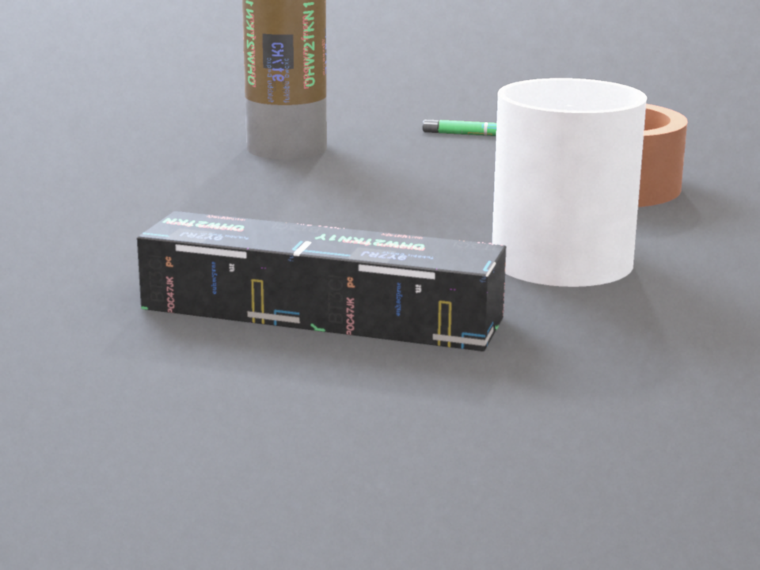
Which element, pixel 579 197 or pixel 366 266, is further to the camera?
pixel 579 197

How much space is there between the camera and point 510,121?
0.739 meters

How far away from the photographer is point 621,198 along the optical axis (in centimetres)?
74.2

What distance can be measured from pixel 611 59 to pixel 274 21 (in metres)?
0.480

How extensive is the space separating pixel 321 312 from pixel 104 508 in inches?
7.53

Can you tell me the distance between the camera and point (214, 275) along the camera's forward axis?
2.279 feet

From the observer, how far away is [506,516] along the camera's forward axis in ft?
1.711

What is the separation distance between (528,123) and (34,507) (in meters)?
0.341

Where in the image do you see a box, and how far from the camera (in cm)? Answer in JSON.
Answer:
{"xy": [324, 279], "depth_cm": 67.7}

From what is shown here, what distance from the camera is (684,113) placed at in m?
1.123

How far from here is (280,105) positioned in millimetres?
972

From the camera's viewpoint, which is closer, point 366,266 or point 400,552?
point 400,552

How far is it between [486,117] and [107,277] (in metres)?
0.442

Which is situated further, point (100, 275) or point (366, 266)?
point (100, 275)

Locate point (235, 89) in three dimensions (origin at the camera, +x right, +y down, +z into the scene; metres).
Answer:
(-0.127, -0.173, 1.195)

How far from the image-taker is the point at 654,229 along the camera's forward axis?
84.3 cm

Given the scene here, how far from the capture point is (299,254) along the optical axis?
67.7 centimetres

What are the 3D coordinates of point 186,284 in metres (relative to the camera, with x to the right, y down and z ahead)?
(-0.100, 0.000, 0.701)
